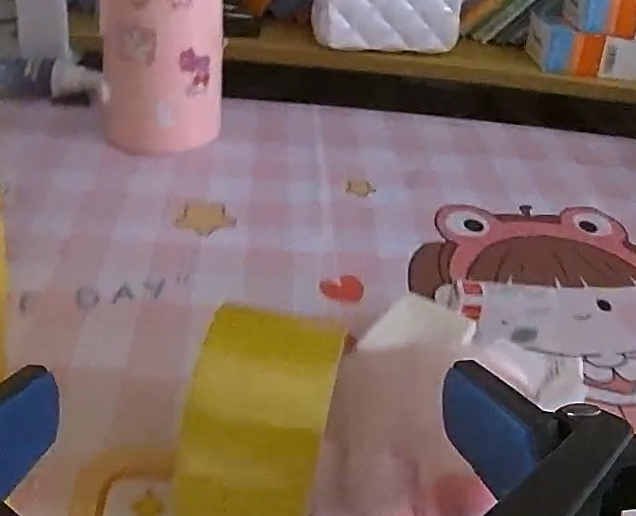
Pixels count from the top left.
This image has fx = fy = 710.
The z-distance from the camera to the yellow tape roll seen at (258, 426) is 8.4 inches.
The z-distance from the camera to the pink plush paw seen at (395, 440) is 8.7 inches.
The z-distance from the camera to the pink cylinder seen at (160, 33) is 17.3 inches.
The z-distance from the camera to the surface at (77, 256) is 15.4 inches.
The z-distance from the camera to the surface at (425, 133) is 22.2 inches.
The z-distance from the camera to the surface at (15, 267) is 14.8 inches.
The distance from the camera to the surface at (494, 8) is 24.4 inches.
